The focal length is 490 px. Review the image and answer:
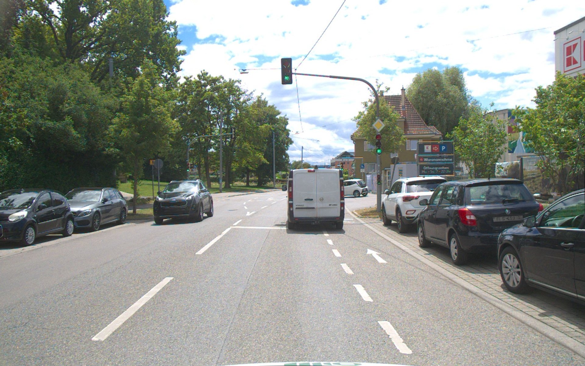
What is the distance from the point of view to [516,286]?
6.77 metres

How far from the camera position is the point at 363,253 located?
35.7 feet

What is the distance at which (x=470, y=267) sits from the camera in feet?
28.1

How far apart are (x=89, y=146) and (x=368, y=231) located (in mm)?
15496

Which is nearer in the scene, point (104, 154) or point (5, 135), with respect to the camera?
point (5, 135)

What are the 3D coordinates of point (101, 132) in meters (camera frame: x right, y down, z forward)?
(-9.45, -2.19, 23.68)

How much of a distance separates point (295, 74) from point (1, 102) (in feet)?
36.8

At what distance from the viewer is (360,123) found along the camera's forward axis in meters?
23.5

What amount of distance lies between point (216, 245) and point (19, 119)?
462 inches

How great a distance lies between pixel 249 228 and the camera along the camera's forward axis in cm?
1623

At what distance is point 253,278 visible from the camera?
307 inches

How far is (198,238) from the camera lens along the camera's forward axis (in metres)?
13.4

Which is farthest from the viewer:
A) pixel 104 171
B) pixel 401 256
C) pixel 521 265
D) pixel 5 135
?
pixel 104 171

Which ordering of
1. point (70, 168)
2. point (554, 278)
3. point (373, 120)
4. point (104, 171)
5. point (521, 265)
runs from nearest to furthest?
point (554, 278)
point (521, 265)
point (373, 120)
point (70, 168)
point (104, 171)

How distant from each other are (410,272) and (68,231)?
1168 centimetres

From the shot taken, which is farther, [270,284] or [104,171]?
[104,171]

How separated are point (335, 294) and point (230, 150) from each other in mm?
68215

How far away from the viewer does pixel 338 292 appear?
6.89m

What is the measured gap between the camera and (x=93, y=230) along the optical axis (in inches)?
680

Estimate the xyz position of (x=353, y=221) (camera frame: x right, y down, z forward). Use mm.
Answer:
(2160, 1537, 18975)

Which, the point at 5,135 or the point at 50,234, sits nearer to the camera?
the point at 50,234

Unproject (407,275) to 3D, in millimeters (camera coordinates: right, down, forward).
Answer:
(1852, 1517, 8246)

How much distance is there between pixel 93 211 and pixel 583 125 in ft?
52.0
